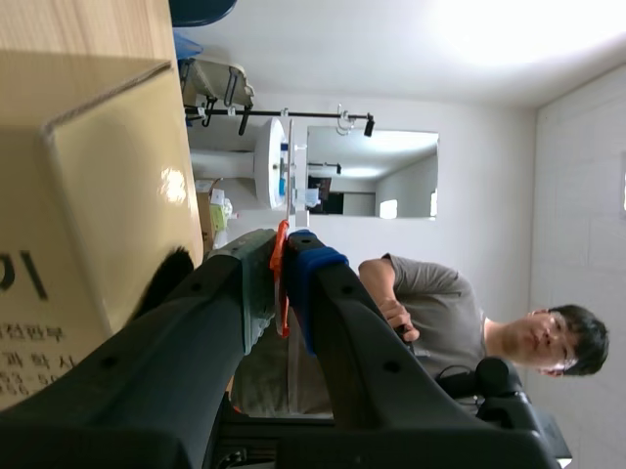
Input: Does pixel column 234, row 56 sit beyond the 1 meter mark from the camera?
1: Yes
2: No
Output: 1
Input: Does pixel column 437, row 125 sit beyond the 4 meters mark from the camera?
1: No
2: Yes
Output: 1
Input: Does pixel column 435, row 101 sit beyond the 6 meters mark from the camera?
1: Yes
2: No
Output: 2
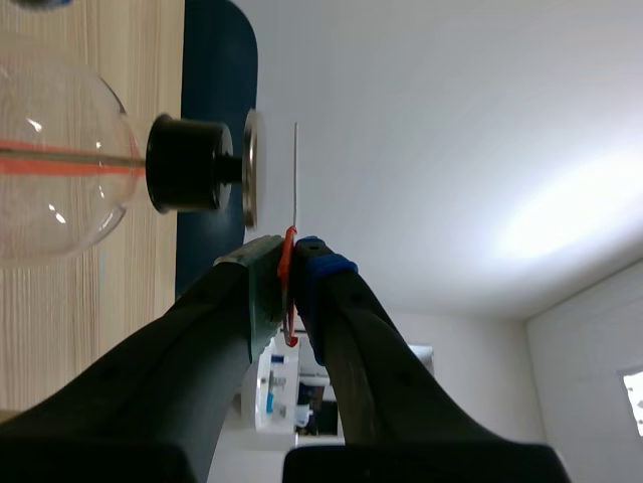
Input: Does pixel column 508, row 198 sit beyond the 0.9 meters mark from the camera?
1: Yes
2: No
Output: 1
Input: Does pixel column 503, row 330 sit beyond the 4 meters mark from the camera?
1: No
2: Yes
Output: 1
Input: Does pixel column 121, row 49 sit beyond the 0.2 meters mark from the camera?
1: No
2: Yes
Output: 2
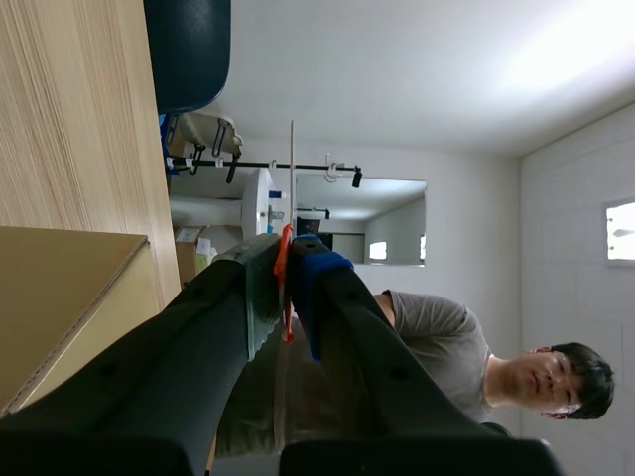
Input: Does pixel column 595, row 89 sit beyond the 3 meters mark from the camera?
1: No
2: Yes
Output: 1
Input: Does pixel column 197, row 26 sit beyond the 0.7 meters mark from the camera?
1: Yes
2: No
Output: 2
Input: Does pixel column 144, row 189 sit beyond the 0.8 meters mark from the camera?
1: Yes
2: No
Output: 2
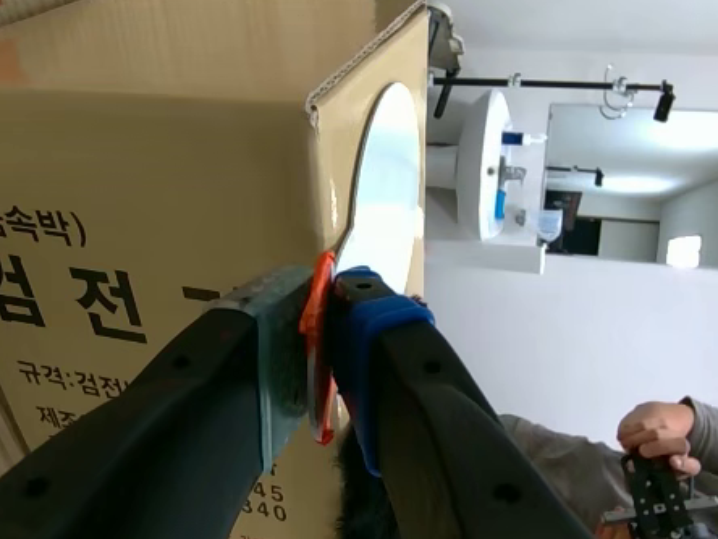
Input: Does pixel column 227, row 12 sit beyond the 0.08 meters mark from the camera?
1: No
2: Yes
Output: 2
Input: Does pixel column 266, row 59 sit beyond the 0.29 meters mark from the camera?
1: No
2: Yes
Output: 1
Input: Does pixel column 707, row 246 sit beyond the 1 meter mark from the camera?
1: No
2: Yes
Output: 2
